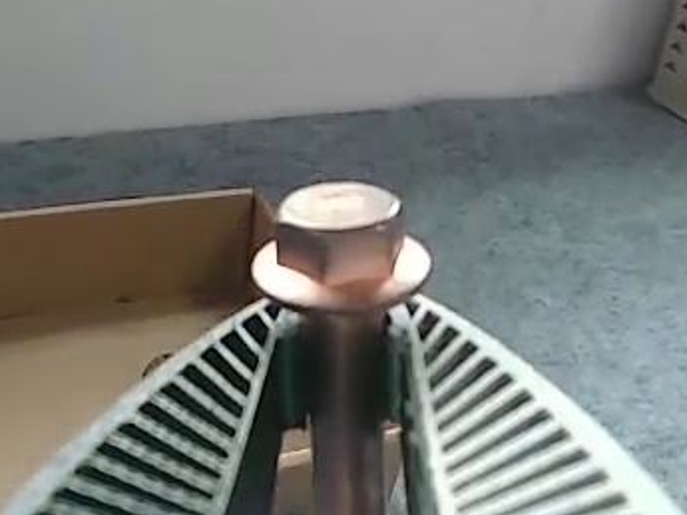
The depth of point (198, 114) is 21.2 inches.
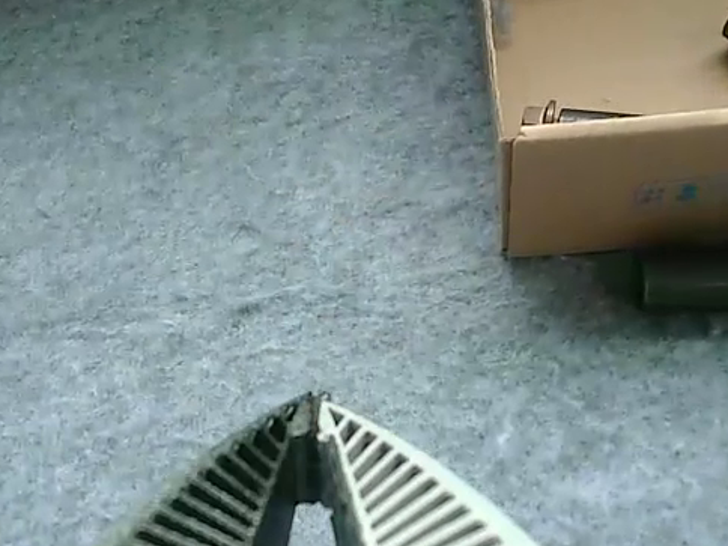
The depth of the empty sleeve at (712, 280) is 7.1 inches.
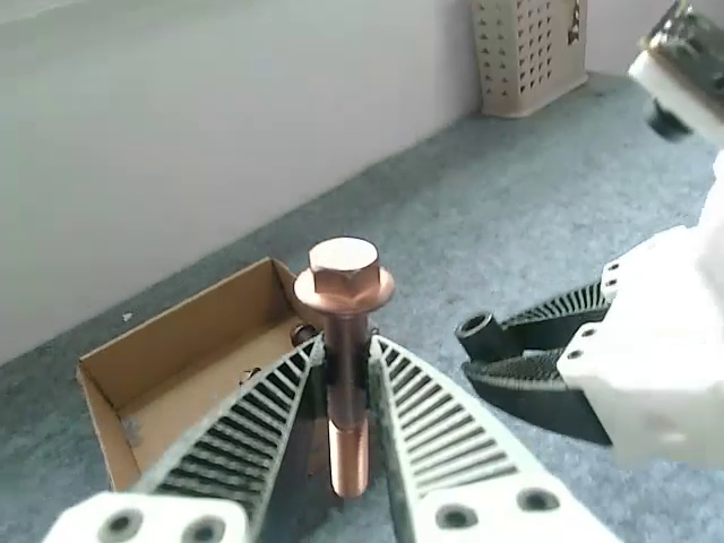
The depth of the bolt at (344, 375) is 4.6 inches.
